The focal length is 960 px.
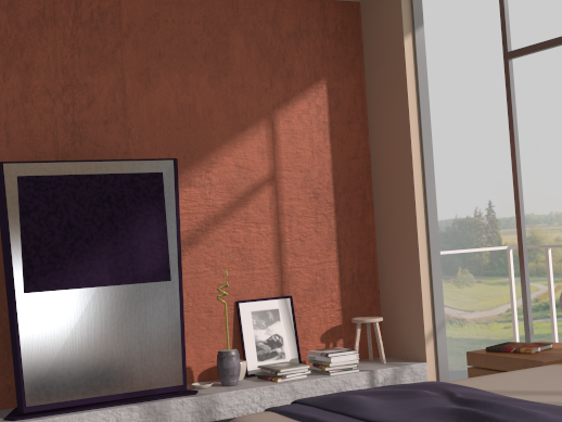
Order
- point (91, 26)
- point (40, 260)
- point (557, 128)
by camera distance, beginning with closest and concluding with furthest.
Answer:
point (40, 260) → point (91, 26) → point (557, 128)

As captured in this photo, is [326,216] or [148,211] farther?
[326,216]

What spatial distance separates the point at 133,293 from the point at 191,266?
75 centimetres

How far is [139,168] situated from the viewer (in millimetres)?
6448

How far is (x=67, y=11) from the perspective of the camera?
6675 millimetres

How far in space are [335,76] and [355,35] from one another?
0.40m

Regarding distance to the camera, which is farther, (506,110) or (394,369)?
(506,110)

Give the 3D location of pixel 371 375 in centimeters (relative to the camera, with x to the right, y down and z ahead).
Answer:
(65, 119, 697)

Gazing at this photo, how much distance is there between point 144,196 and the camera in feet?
21.1

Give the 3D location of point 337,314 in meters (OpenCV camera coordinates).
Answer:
(0.45, 0.80, 7.54)

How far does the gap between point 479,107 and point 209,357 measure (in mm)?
17932

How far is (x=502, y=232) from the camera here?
77.4 feet

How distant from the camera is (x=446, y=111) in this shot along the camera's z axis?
23906 millimetres

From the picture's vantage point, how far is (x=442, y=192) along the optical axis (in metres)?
23.9

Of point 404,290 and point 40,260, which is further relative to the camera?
point 404,290

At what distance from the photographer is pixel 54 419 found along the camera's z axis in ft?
19.5

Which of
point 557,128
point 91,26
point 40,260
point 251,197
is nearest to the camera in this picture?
point 40,260

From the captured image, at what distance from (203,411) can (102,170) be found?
1709mm

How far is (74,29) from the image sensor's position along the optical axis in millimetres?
6688

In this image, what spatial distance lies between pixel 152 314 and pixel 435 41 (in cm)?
1888

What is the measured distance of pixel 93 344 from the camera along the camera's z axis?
6179mm

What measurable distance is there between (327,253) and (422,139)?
116cm

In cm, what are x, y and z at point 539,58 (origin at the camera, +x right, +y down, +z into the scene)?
(638, -377, 2342)
